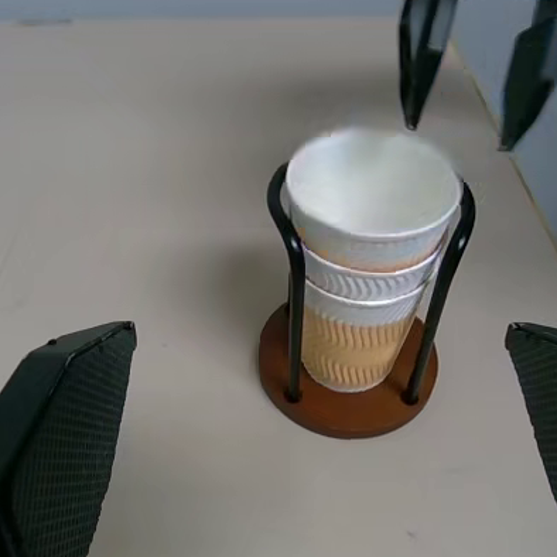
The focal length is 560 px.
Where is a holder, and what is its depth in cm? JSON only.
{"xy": [375, 412], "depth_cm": 29.4}
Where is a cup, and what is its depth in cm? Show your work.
Pixel: (375, 195)
Endpoints: (287, 200), (458, 200)
Apparent size = 458 - 287 = 171 px
Actual size ≈ 6.7 cm
Distance = focal length · actual size / apparent size = 560 · 6.7 / 171 = 21.9 cm
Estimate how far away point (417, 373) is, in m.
0.281
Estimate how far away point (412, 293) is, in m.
0.240
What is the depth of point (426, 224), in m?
0.215
